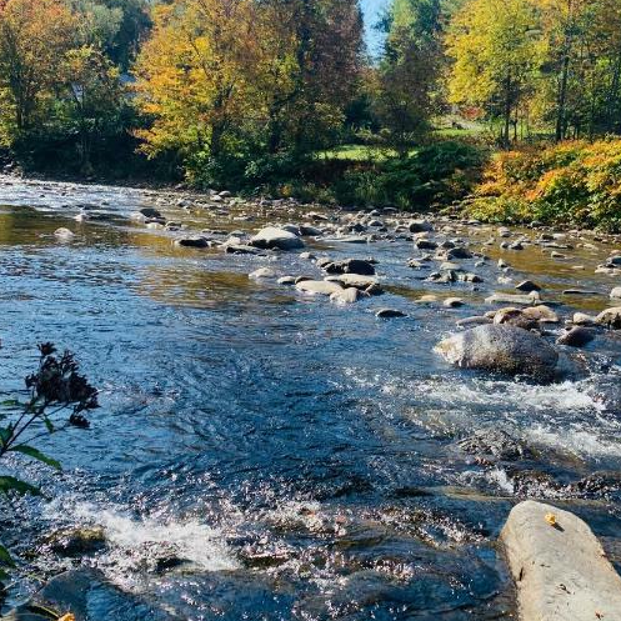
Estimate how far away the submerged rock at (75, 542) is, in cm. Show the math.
Opposite edges: (46, 544), (106, 539)
True size ~ 34.5 cm
Apparent size = sqrt((106 - 46)**2 + (544 - 539)**2) = 60 px
Focal length ~ 690 px
Depth = focal length * true size / apparent size = 690 * 34.5 / 60 = 396.8 cm
